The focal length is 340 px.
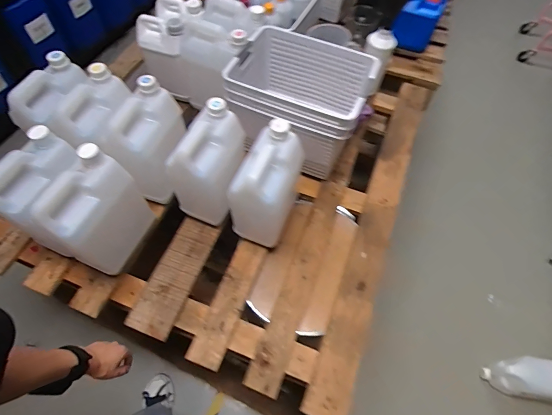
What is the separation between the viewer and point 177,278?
33.61 inches

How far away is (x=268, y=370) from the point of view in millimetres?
753

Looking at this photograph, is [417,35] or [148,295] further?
[417,35]

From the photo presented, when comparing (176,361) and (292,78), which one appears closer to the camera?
(292,78)

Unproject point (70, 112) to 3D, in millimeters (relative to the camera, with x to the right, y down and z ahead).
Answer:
(-500, -230, 818)

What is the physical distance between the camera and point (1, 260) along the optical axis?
0.88 meters

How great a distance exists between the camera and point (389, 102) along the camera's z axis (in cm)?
124.5

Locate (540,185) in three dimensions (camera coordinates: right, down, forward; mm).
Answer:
(1550, -129, 1968)

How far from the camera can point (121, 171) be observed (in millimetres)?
718

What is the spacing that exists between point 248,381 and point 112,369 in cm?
28.1

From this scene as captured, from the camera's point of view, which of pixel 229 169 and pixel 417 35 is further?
pixel 417 35

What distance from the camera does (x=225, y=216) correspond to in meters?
0.92

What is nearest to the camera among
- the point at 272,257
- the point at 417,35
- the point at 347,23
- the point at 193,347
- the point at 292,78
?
the point at 193,347

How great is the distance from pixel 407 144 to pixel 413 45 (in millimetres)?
479

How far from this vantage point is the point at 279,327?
0.81 m

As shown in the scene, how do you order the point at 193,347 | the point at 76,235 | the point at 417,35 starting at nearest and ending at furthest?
the point at 76,235
the point at 193,347
the point at 417,35

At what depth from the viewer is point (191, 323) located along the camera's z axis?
82.2 cm

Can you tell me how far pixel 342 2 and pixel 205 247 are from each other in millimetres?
1127

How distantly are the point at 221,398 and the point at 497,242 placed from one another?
170.7 centimetres

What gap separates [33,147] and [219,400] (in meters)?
1.09

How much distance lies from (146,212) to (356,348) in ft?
1.95

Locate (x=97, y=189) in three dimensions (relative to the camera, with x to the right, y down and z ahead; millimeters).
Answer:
(-369, -38, 695)

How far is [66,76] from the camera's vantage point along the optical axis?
0.85 metres
